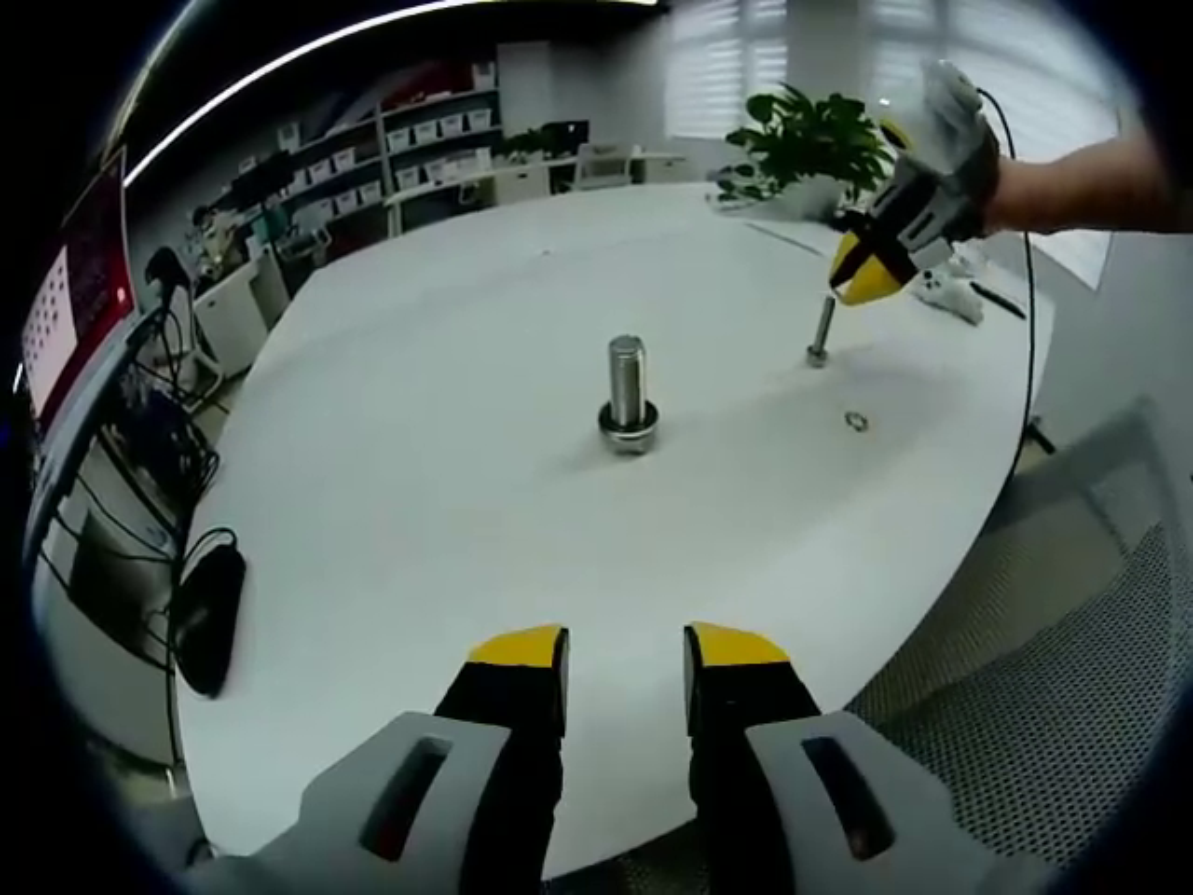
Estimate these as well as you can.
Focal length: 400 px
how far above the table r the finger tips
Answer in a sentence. The drop is 5.0 cm.
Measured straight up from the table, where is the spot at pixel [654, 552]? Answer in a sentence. It's 0.0 cm up.
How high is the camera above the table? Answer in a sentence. The camera is at 17.5 cm.
